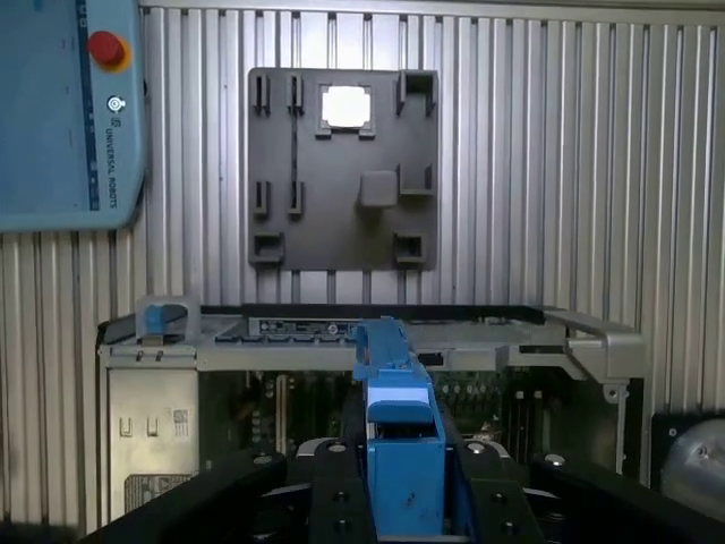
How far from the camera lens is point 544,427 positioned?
495mm

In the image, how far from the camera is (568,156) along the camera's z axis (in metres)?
0.502

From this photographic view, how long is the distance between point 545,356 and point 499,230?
187 mm

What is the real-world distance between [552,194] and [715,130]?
21.1cm

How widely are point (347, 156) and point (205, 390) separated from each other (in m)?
0.278

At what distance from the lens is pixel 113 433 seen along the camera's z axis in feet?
1.076

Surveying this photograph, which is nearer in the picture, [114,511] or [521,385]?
[114,511]

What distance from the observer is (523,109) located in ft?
1.639

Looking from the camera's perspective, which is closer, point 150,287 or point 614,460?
point 614,460

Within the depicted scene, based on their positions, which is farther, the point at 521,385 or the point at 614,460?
the point at 521,385

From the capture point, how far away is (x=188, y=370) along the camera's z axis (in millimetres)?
328

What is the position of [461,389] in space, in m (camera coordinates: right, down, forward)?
(0.110, 0.123, 0.489)

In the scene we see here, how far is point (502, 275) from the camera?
1.656 ft

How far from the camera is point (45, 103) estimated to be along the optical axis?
17.47 inches

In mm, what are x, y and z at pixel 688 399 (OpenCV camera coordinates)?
(388, 145, 523)

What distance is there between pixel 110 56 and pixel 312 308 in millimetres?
316

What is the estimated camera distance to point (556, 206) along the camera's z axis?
0.505 m

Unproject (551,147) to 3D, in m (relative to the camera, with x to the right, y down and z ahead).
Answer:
(0.214, -0.146, 0.501)

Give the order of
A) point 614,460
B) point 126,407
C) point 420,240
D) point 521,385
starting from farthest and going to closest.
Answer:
point 521,385, point 420,240, point 614,460, point 126,407

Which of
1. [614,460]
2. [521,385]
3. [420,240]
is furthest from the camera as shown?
[521,385]

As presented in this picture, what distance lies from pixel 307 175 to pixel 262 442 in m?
0.293

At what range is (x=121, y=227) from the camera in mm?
456

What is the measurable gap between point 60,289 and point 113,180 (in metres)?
0.143
